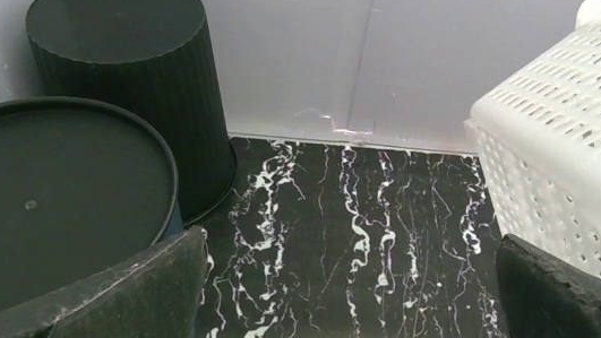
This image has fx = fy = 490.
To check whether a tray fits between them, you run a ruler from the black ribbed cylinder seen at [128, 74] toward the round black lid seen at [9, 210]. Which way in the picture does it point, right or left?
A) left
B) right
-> A
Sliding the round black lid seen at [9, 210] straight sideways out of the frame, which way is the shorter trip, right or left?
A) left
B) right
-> A
